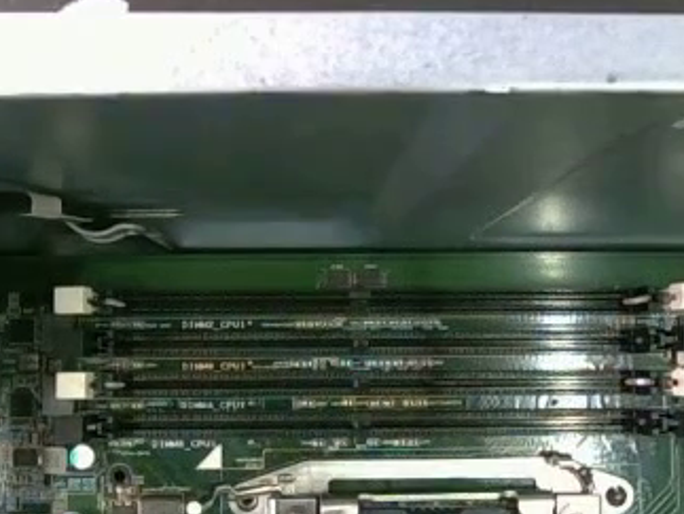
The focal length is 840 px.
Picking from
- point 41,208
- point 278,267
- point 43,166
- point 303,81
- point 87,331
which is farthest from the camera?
point 278,267

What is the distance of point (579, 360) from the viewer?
0.218m

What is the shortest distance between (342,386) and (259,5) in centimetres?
15.2

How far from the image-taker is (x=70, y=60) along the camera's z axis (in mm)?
67

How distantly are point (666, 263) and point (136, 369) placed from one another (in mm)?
138

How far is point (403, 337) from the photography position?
0.215 m

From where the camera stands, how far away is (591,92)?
0.071 m

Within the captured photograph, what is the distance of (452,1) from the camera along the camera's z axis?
70 mm

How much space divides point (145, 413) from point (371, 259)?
0.069m

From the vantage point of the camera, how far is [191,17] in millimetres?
68

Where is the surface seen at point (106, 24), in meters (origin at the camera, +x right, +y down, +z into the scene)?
(-0.019, -0.019, 0.067)

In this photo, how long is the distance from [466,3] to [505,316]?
155 mm

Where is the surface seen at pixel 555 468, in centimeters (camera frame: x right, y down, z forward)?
(5.4, 5.4, 21.3)

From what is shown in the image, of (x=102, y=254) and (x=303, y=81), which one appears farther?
(x=102, y=254)

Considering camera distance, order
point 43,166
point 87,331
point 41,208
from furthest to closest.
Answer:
point 87,331, point 41,208, point 43,166

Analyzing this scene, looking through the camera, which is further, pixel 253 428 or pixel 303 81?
pixel 253 428

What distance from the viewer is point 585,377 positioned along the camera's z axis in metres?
0.217

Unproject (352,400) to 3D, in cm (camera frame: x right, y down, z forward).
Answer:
(0.3, 3.7, 21.2)

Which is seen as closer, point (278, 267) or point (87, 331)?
point (87, 331)

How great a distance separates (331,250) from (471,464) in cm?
6.5

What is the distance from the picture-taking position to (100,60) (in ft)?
0.220

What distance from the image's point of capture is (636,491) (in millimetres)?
217
